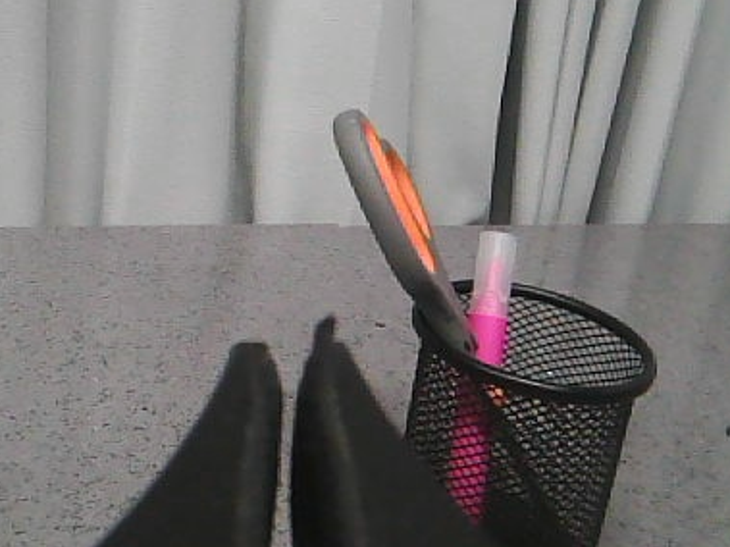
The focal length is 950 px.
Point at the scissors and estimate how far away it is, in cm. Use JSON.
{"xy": [384, 187], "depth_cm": 32.8}
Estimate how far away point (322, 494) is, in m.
0.086
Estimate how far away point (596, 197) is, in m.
0.876
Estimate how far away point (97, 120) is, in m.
0.643
